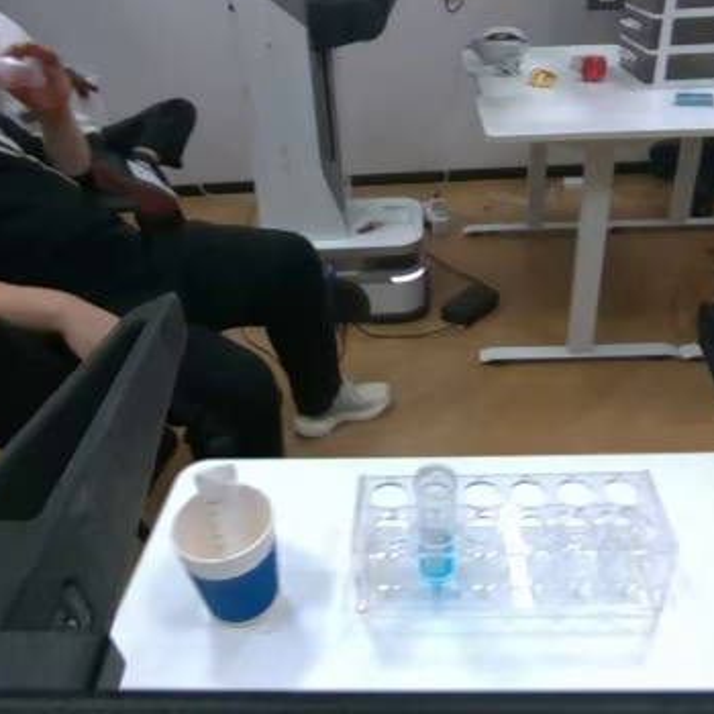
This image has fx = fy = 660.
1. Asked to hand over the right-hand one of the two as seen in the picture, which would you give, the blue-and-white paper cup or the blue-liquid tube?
The blue-liquid tube.
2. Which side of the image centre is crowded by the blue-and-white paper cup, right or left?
Left.
